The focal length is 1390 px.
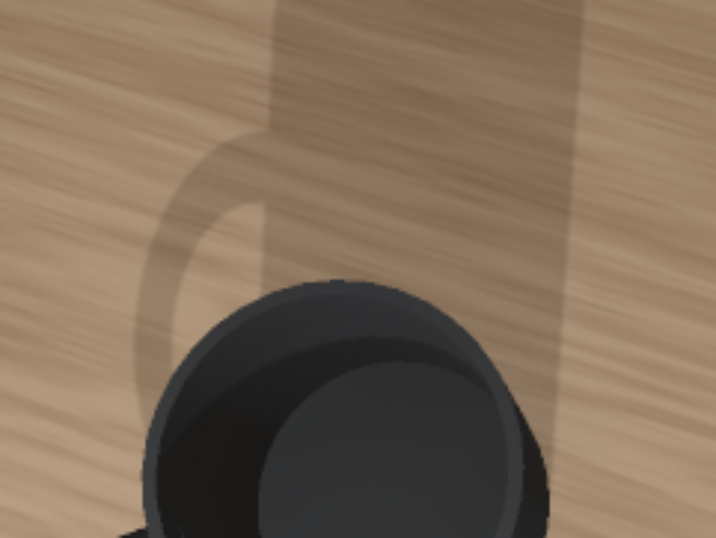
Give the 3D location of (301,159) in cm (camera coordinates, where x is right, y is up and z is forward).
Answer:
(-1.5, 3.0, 38.5)

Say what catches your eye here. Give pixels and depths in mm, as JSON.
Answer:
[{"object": "mug", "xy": [328, 485], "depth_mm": 357}]

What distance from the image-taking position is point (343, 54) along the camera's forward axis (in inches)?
15.36

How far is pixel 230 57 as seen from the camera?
39.7 centimetres

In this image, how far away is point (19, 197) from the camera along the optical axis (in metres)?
0.399

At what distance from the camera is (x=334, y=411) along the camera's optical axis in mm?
361

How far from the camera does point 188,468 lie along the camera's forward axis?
306mm

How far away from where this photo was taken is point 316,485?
0.358 metres

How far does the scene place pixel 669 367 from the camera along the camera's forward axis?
0.351 m

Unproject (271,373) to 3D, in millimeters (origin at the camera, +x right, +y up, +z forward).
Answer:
(-20, -24, 329)

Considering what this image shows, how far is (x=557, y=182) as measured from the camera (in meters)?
0.369
